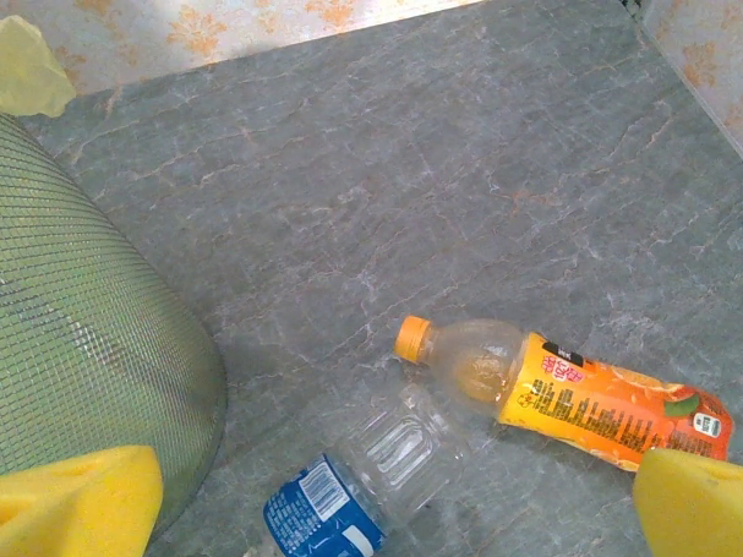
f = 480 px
> Suppose a coordinate system puts the blue-label bottle at pixel (324,520) at a lower x than the juice bottle at pixel (569,392). Toward which image side, right or left, does x increase?
Right.
> To touch the blue-label bottle at pixel (324,520) and then the juice bottle at pixel (569,392), should the gripper travel to the right or left?
Right.
